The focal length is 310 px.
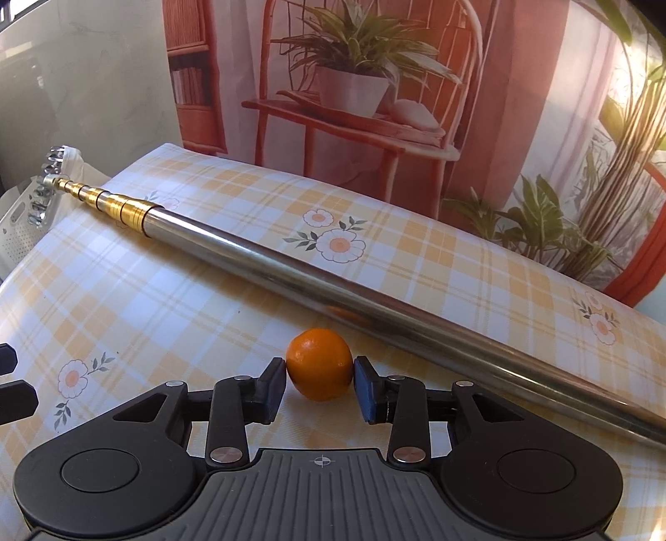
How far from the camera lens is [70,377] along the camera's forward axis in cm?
16.3

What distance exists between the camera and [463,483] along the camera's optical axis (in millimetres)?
46

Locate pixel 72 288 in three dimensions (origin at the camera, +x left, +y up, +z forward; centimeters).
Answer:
(21.8, 0.2, 21.1)

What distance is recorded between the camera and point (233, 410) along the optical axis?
0.076 metres

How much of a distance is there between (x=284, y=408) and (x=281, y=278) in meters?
0.081

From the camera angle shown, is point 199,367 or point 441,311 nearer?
point 199,367

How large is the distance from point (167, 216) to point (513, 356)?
0.269 metres

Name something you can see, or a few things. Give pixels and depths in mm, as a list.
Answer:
- checked tablecloth [166, 299]: 209 mm
- telescopic fruit-picker pole [333, 288]: 187 mm

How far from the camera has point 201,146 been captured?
2.425ft

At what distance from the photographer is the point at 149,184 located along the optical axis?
31.1 cm

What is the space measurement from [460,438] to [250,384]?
0.221ft

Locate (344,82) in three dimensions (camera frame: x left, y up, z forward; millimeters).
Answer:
(-45, 373, 467)

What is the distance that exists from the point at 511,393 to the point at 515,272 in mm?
128

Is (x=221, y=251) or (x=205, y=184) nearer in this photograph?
(x=221, y=251)

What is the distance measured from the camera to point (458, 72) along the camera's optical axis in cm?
36.0

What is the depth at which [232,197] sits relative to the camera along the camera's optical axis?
11.46 inches

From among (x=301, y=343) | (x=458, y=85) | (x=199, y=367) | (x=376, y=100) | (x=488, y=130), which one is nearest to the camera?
(x=301, y=343)

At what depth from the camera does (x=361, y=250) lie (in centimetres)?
24.8
